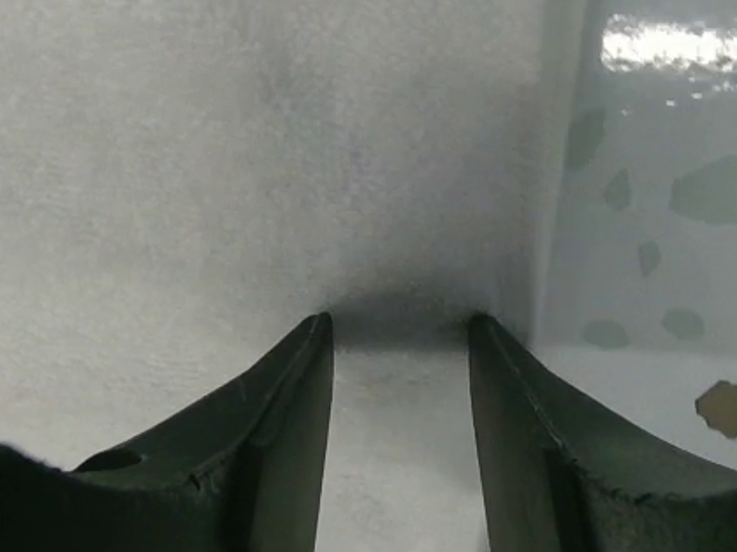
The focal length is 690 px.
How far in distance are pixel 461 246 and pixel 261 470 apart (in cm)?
7.5

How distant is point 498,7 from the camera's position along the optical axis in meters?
0.11

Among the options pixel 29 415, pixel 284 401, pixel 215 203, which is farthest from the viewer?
pixel 29 415

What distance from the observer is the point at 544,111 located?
0.397ft

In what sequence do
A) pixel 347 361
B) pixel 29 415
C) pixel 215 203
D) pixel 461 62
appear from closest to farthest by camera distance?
pixel 461 62, pixel 215 203, pixel 347 361, pixel 29 415

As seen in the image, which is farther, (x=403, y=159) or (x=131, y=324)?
(x=131, y=324)

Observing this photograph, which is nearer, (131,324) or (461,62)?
(461,62)

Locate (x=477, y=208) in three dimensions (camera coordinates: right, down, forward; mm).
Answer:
(22, -13, 135)

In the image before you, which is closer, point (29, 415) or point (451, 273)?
point (451, 273)

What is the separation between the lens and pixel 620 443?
3.11 inches

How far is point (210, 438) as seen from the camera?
8.4cm

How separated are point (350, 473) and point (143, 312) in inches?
2.76

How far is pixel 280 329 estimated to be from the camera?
0.16m

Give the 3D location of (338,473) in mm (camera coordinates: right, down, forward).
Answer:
(-8, 53, 190)

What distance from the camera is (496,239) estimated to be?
13.9 cm

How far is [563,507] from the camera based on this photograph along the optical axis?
0.213 ft

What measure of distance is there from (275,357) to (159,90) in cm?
5.5

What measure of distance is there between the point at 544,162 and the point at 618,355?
5.2 cm

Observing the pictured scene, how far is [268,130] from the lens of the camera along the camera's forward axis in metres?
0.13

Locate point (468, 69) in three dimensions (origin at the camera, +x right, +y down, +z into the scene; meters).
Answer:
(0.018, -0.036, 0.119)

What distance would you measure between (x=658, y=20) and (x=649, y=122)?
1.8 cm

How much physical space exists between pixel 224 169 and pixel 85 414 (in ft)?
0.29

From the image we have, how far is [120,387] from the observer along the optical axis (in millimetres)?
180
